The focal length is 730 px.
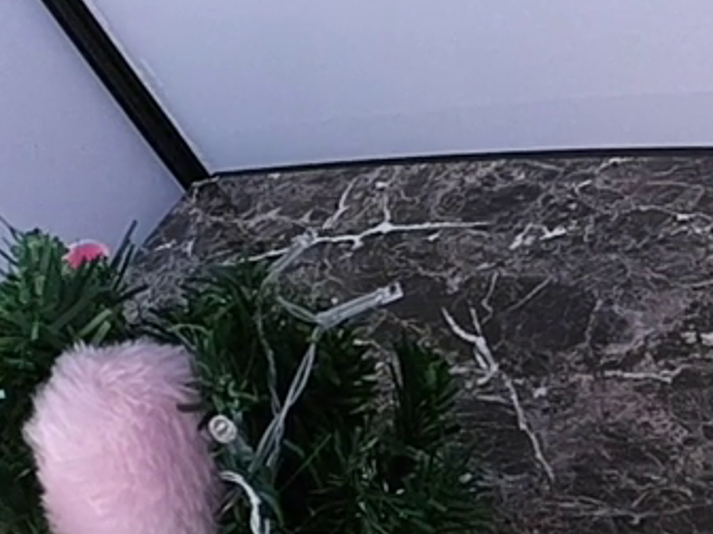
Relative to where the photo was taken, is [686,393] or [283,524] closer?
[283,524]

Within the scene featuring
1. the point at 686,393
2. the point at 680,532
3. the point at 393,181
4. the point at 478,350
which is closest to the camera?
the point at 680,532

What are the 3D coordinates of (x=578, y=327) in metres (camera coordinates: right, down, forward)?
(0.140, 0.038, 0.444)

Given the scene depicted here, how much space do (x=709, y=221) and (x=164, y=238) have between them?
1.937 ft

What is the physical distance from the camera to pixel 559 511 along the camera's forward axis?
36.0 cm

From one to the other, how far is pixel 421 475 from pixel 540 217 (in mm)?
352

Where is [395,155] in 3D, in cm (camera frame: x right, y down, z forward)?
(4.0, -11.4, 73.6)

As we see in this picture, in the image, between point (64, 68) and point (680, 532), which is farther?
point (64, 68)

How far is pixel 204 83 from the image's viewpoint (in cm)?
80.4

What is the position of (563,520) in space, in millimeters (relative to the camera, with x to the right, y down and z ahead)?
(108, 132, 355)

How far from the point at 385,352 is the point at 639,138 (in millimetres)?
275

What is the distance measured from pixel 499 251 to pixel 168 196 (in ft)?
1.78

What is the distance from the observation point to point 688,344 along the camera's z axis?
393 millimetres

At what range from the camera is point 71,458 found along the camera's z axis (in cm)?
13.8

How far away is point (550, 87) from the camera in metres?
0.57

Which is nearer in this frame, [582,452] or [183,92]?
[582,452]

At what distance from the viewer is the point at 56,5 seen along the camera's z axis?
2.546 feet

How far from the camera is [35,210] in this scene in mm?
788

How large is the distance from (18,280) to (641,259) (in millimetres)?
400

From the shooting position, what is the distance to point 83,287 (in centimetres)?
17.2

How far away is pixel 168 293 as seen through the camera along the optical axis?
0.73 m

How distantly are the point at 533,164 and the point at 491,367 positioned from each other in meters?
0.21

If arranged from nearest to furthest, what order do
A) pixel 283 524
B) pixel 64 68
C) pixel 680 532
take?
pixel 283 524 → pixel 680 532 → pixel 64 68
